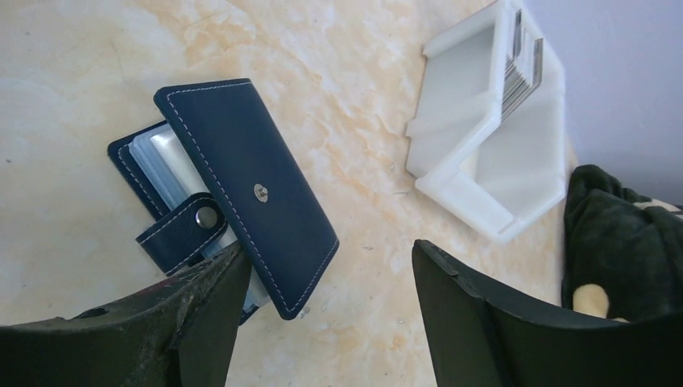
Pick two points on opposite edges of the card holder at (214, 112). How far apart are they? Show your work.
Physical size ≈ 10.3 cm
Edge pixels: (198, 84), (316, 284)
Size in pixels = sqrt((316 - 198)^2 + (284 - 84)^2) = 232 px
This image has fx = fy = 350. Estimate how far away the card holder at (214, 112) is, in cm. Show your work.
Distance = focal length * physical size / size in pixels = 350 * 10.3 / 232 = 15.5 cm
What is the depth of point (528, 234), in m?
0.413
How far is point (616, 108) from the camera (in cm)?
53.1
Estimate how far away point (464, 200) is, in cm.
26.2
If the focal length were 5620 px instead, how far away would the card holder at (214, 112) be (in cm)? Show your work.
Distance = focal length * physical size / size in pixels = 5620 * 10.3 / 232 = 249.5 cm
